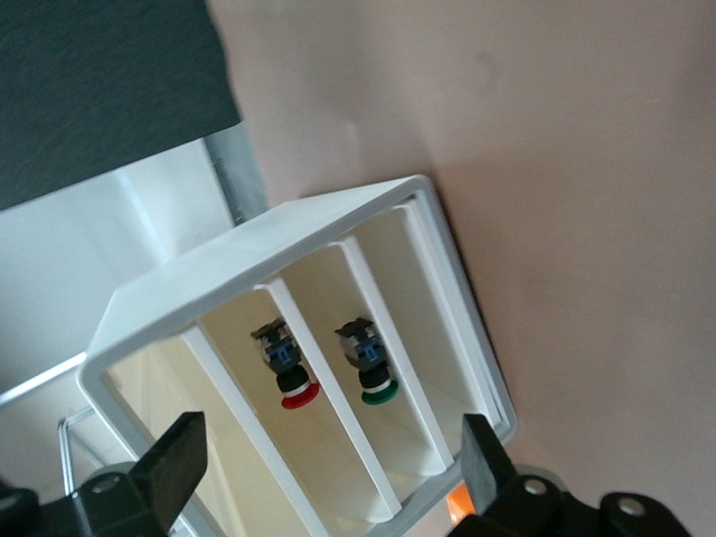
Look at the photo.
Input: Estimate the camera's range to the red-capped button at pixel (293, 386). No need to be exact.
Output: 39 centimeters
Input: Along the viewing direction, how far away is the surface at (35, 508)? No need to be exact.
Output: 10 centimeters
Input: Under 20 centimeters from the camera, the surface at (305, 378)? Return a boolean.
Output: False
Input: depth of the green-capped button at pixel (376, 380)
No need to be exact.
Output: 41 centimeters
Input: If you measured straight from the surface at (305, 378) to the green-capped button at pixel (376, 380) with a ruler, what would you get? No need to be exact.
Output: 7 centimeters
